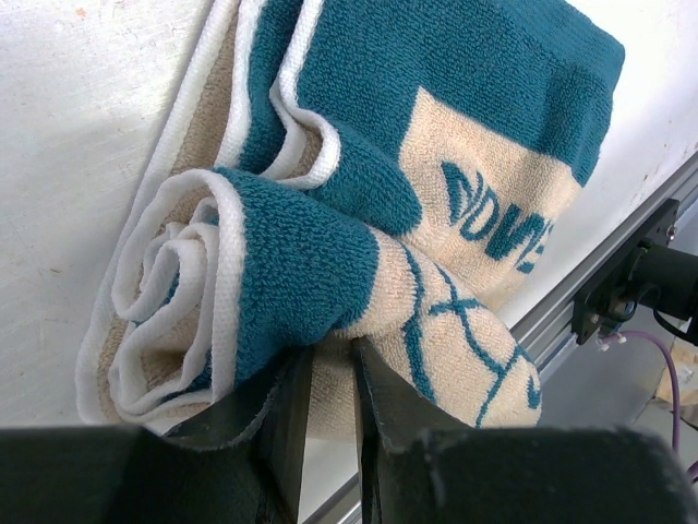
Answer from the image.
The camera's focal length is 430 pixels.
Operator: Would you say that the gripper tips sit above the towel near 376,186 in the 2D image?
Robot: No.
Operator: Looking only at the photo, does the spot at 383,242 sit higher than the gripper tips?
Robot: Yes.
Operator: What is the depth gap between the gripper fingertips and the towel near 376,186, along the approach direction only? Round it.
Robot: 2 centimeters forward.
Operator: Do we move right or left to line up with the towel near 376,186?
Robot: Hmm, right.
